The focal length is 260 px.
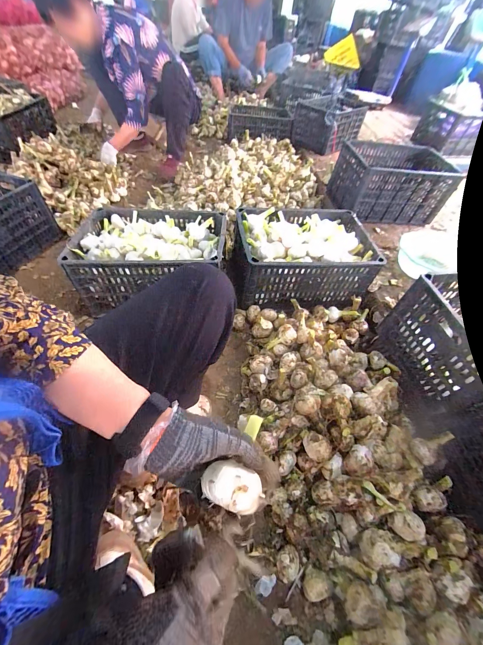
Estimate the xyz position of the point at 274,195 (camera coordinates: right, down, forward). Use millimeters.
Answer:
(155, -591, 1222)

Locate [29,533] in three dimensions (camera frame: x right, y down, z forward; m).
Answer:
(-0.173, 0.172, 0.215)

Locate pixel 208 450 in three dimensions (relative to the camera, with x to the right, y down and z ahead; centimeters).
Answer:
(-3.2, 12.4, 25.6)

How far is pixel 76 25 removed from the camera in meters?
1.33

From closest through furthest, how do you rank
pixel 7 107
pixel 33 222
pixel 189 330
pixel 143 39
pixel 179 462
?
pixel 179 462 < pixel 189 330 < pixel 33 222 < pixel 143 39 < pixel 7 107

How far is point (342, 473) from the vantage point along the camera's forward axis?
556 mm

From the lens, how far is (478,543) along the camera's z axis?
0.47 meters

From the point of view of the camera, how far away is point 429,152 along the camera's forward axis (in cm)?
118.3

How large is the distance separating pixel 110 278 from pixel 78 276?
0.08m

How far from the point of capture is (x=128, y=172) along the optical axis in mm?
1526

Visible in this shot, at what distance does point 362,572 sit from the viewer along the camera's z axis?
470 millimetres

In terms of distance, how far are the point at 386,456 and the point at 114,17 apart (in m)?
2.18

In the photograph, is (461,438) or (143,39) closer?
(461,438)

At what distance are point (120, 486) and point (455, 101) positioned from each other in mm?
2577

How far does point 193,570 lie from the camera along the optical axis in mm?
217

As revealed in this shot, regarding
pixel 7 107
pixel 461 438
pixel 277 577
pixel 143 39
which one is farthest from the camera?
pixel 7 107

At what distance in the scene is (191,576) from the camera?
0.699ft

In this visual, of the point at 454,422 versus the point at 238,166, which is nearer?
the point at 454,422

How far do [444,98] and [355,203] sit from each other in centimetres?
127.6

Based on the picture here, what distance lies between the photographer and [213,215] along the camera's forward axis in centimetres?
87.0

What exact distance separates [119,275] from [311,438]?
0.64 meters

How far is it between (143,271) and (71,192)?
868 millimetres

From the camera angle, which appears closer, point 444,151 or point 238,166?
point 238,166
